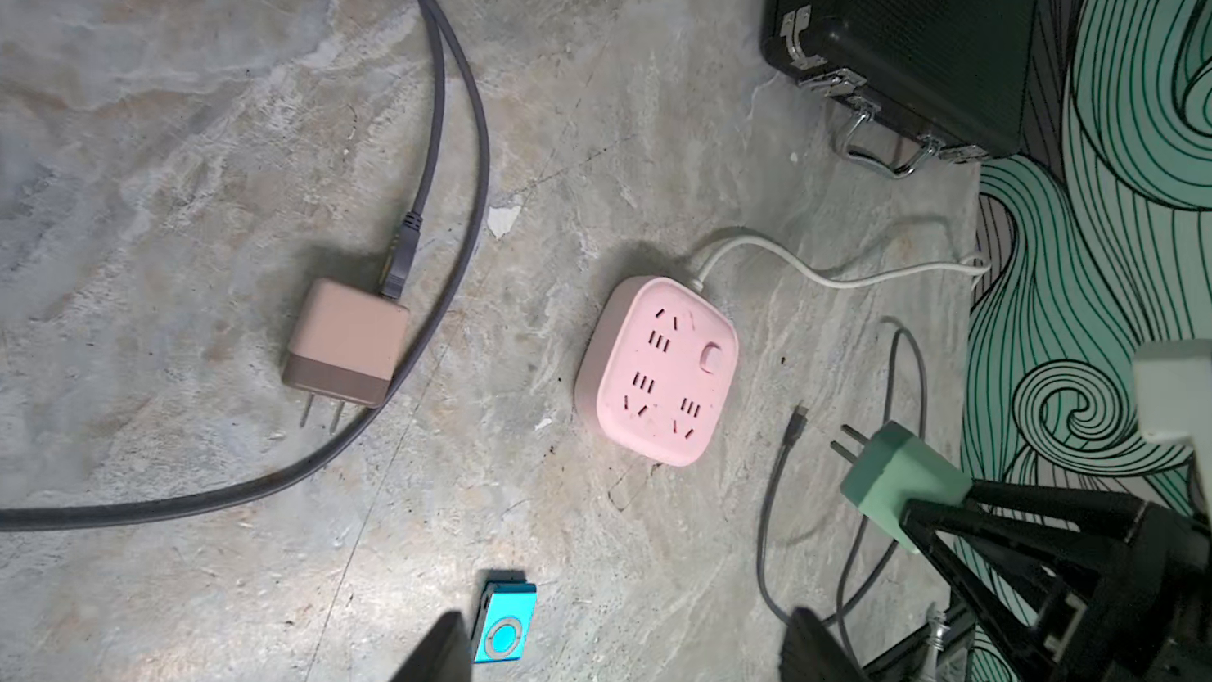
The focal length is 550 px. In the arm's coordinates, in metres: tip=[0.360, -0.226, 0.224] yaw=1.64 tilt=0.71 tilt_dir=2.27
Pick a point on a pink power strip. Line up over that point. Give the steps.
Pink power strip: pixel (655, 376)
Going straight down, the gripper lands at: (379, 401)
Error right in the picture: about 0.147 m
Error up in the picture: about 0.000 m
Picture right, in the arm's axes = (cos(yaw), sin(yaw)) = (cos(1.64), sin(1.64)) = (-0.069, 0.998)
Picture up, in the arm's axes = (-sin(yaw), cos(yaw)) = (-0.998, -0.069)
Move = error right * picture right + error up * picture up = 0.147 * (-0.069, 0.998) + 0.000 * (-0.998, -0.069) = (-0.010, 0.147) m
Goal = tip + move = (0.360, -0.226) + (-0.010, 0.147) = (0.350, -0.079) m
Distance to move = sqrt((-0.010)^2 + 0.147^2) = 0.147 m
Lined up before the move (within 0.02 m)? 0.147 >= 0.02, so no
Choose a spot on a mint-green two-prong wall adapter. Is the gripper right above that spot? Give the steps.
Mint-green two-prong wall adapter: pixel (901, 471)
Going straight down, the gripper lands at: (379, 401)
Error right in the picture: about 0.204 m
Error up in the picture: about -0.033 m
Picture right, in the arm's axes = (cos(yaw), sin(yaw)) = (cos(1.64), sin(1.64)) = (-0.069, 0.998)
Picture up, in the arm's axes = (-sin(yaw), cos(yaw)) = (-0.998, -0.069)
Move = error right * picture right + error up * picture up = 0.204 * (-0.069, 0.998) + (-0.033) * (-0.998, -0.069) = (0.019, 0.206) m
Goal = tip + move = (0.360, -0.226) + (0.019, 0.206) = (0.379, -0.020) m
Distance to move = sqrt(0.019^2 + 0.206^2) = 0.207 m
Lined up (within 0.02 m)? 0.207 >= 0.02, so no
